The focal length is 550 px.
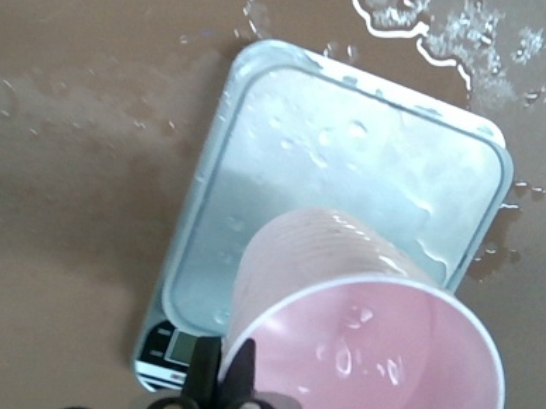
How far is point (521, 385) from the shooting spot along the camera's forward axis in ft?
1.161

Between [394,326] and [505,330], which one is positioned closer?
[394,326]

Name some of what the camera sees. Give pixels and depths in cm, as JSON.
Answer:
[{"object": "cup", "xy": [367, 354], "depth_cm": 20.2}]

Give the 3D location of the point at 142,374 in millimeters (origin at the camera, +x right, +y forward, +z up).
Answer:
(-72, 301, -93)

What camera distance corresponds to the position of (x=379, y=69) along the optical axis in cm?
28.0

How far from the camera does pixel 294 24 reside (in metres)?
0.269

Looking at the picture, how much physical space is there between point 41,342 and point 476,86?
28.0 centimetres

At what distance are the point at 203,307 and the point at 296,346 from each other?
3.00 inches

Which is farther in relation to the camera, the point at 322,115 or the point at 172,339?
the point at 172,339

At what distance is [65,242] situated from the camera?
0.966 feet

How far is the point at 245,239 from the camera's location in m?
0.261

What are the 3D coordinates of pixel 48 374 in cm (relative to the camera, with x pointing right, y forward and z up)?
(-13.2, 32.0, -10.0)

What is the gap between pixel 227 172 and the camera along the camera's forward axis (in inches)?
9.86

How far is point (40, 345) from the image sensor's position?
313 mm

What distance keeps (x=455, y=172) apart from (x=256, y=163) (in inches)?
3.67

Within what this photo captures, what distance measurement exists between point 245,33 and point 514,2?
0.137 m

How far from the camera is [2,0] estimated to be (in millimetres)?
253

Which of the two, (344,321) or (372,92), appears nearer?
(344,321)
